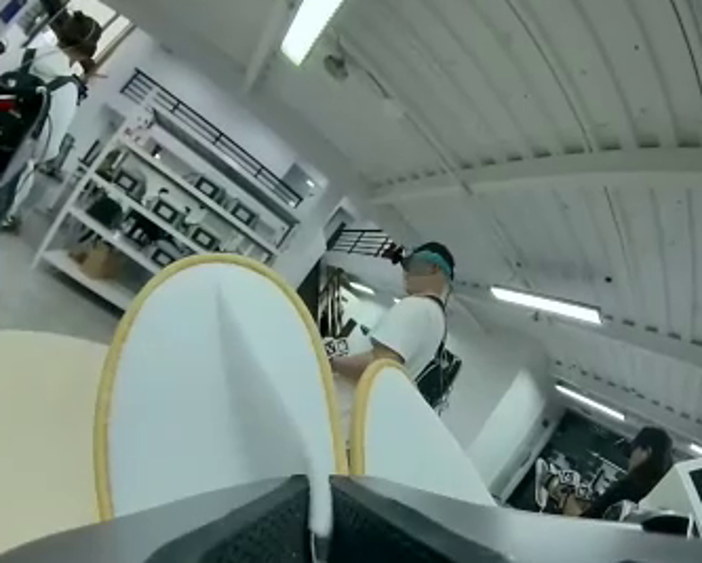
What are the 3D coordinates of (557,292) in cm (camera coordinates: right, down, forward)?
(236.1, 7.5, 335.8)

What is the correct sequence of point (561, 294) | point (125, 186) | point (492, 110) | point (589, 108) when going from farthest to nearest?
point (561, 294), point (125, 186), point (492, 110), point (589, 108)

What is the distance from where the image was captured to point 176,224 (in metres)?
2.77

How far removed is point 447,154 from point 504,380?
3648mm

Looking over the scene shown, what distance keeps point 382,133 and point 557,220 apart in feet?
5.82

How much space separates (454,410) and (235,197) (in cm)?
454.8

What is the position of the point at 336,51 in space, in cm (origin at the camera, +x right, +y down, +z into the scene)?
(-7.9, -164.0, 205.3)

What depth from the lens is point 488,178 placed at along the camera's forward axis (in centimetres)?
243.7

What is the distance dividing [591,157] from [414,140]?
152.2 cm

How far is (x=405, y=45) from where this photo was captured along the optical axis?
77.07 inches

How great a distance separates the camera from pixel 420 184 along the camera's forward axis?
3.23m

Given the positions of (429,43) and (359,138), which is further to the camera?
(359,138)

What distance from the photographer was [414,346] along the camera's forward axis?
110.3cm

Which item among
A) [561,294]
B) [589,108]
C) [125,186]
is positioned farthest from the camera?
[561,294]

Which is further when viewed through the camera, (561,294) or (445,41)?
(561,294)

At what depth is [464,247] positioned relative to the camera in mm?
4048

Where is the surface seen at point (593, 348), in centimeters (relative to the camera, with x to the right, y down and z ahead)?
(325.8, 81.7, 369.8)

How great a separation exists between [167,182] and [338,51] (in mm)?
1994

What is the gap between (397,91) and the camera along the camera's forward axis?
7.968ft

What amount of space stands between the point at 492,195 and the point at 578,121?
119.8 cm

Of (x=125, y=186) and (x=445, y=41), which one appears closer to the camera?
(x=445, y=41)

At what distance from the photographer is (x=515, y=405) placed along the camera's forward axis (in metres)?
4.66

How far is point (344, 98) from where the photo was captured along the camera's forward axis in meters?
2.84
